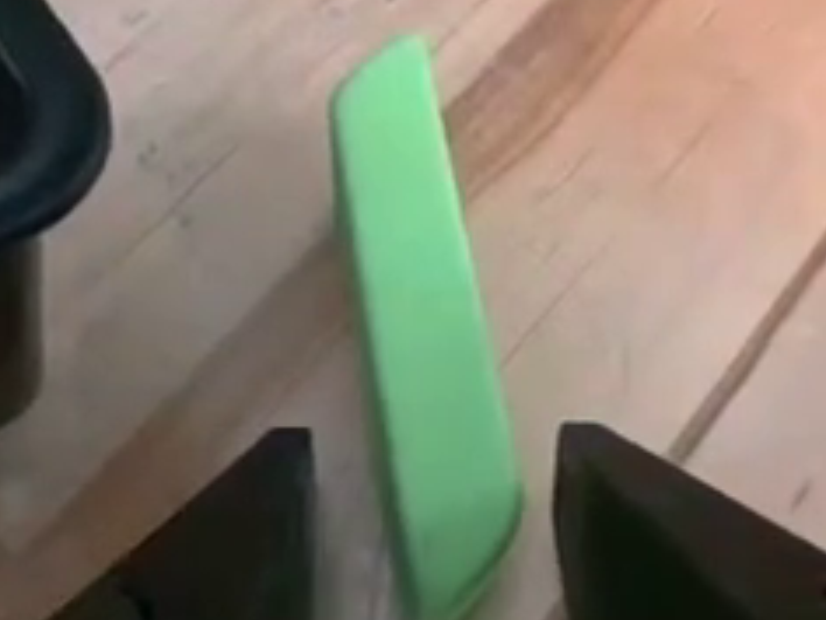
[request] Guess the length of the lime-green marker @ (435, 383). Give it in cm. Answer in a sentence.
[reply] At its longest, the lime-green marker @ (435, 383) measures roughly 5.4cm.
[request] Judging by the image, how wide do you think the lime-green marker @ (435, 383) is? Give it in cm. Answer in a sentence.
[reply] To grasp the lime-green marker @ (435, 383), the gripper must open about 1.1cm.
